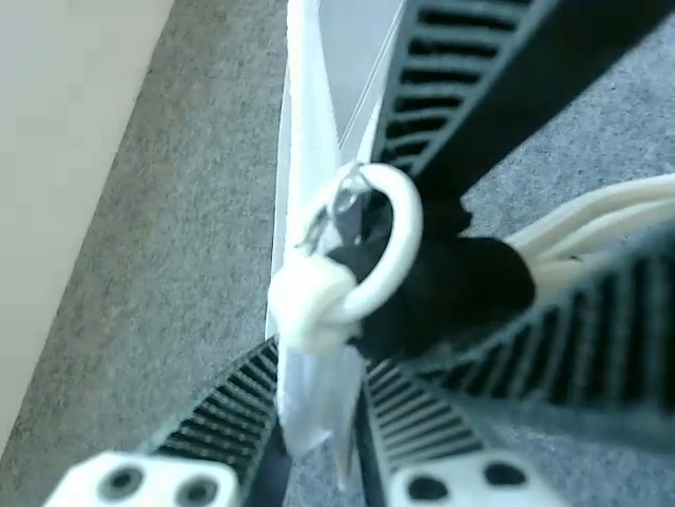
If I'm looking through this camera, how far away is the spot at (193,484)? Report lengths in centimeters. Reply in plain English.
Measured from the camera, the spot at (193,484) is 7.5 cm away.
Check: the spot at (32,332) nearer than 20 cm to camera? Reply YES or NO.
NO.
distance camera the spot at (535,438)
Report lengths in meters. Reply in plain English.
Relative to the camera, the spot at (535,438) sits at a depth of 0.208 m.
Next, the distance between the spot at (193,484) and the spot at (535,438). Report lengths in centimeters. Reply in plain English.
distance from the spot at (193,484) to the spot at (535,438) is roughly 17.7 cm
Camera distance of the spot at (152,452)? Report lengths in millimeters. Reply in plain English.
The spot at (152,452) is at a depth of 81 mm.
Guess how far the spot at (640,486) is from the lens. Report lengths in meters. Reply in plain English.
In camera coordinates, the spot at (640,486) has a depth of 0.184 m.
